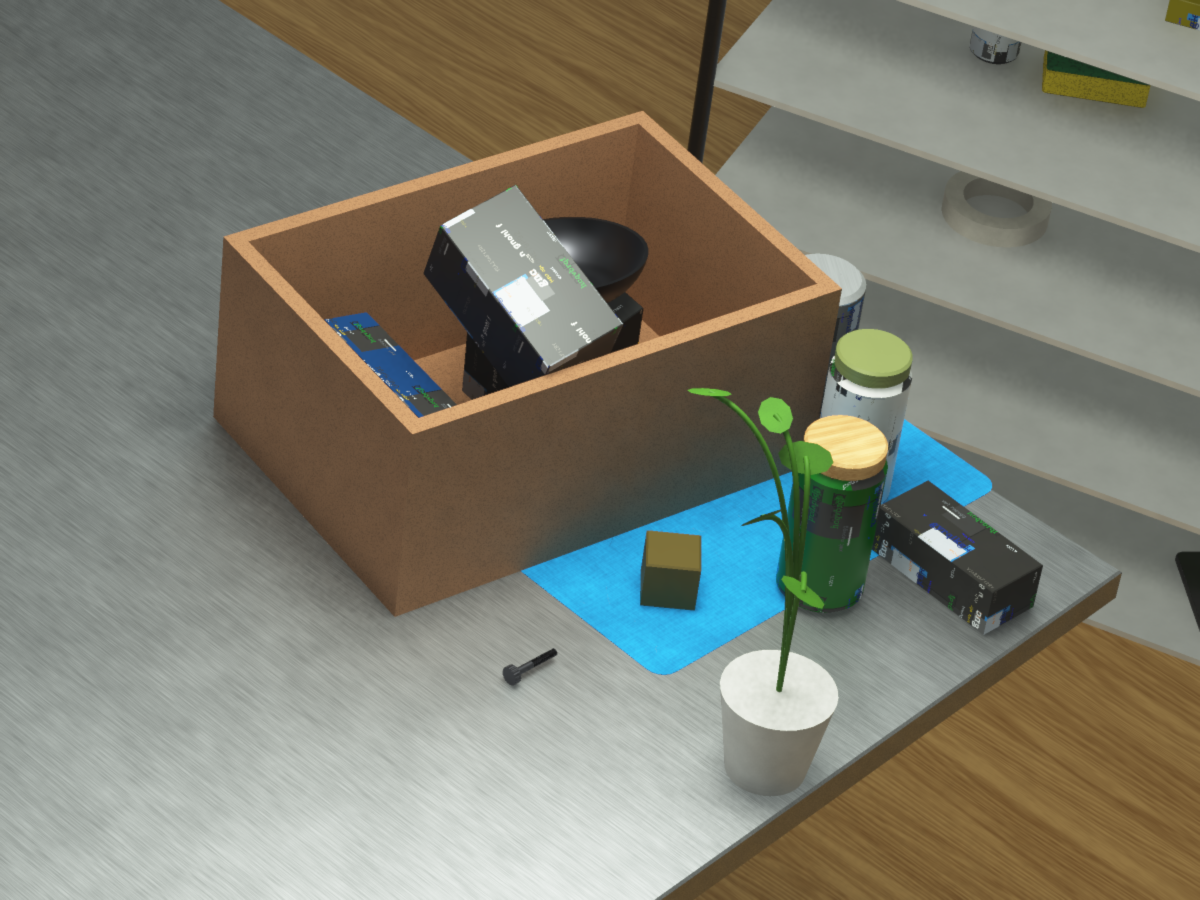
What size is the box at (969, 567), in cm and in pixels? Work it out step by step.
True span ≈ 13.2 cm
Endpoints: (884, 503), (1026, 610)
Span in the image = √((1026 − 884)² + (610 − 503)²) = 178 px
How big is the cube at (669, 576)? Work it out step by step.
True span ≈ 5.4 cm
Endpoints: (667, 607), (674, 533)
Span in the image = √((674 − 667)² + (607 − 533)²) = 74 px
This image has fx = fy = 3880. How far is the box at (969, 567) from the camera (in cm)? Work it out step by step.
Distance from the camera = focal length × true span ÷ span in the image = 3880 × 13.2 ÷ 178 = 287.7 cm
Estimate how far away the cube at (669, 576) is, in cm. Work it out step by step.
Distance from the camera = focal length × true span ÷ span in the image = 3880 × 5.4 ÷ 74 = 283.1 cm
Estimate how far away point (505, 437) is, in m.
2.763
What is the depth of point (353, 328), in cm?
290.4
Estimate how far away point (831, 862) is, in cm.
386.1
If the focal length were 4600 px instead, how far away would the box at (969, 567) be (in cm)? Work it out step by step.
Distance from the camera = focal length × true span ÷ span in the image = 4600 × 13.2 ÷ 178 = 341.1 cm
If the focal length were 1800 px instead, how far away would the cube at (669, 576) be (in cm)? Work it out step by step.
Distance from the camera = focal length × true span ÷ span in the image = 1800 × 5.4 ÷ 74 = 131.4 cm
